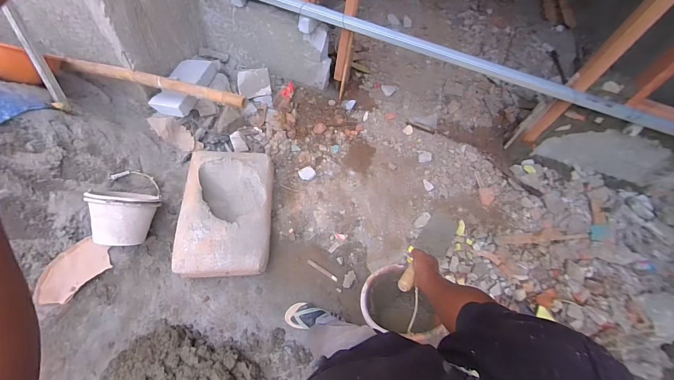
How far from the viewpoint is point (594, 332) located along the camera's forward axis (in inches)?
54.31

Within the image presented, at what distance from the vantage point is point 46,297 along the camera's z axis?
1.145 meters

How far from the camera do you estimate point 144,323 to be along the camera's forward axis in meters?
1.213

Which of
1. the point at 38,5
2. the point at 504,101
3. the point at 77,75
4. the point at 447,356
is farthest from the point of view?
the point at 504,101

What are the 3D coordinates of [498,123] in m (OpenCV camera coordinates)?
(1.076, -0.441, 1.993)

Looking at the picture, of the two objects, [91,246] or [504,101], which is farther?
[504,101]

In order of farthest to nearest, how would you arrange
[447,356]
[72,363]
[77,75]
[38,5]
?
[77,75] > [38,5] > [72,363] > [447,356]

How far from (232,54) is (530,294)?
216.4 cm

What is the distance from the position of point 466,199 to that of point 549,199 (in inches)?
18.79

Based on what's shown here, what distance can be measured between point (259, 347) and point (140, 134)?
116.8cm

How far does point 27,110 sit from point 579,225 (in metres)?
2.613

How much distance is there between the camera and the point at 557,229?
163.5cm

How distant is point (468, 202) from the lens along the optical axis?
5.453ft

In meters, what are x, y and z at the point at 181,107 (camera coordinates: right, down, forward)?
(-0.821, -0.436, 1.579)

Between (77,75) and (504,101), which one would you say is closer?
(77,75)

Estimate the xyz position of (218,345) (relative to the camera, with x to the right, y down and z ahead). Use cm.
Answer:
(-48.3, 63.0, 121.7)

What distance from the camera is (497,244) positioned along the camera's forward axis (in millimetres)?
1534

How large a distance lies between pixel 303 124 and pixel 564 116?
4.810ft

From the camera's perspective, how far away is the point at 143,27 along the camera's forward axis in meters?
1.444

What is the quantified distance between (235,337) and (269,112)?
47.82 inches

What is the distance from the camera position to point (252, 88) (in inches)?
69.95

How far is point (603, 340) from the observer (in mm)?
1384
